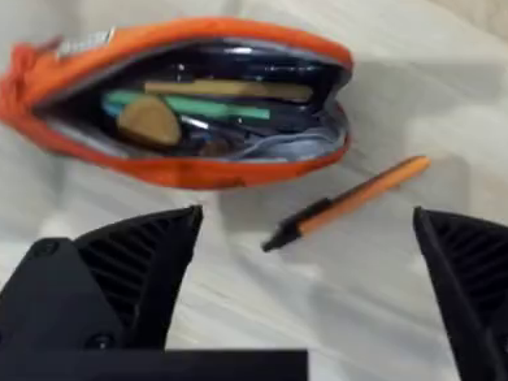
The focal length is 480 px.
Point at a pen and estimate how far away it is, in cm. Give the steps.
Location: (326, 210)
Opposite edges: (262, 243), (427, 158)
Size in the image = √((427 − 262)² + (243 − 158)²) = 186 px
Actual size ≈ 14.4 cm
Distance = focal length × actual size / size in the image = 480 × 14.4 / 186 = 37.2 cm
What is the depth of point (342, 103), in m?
0.357
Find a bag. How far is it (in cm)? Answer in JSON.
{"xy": [246, 77], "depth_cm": 32.3}
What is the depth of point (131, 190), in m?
0.367
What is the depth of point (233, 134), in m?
0.326
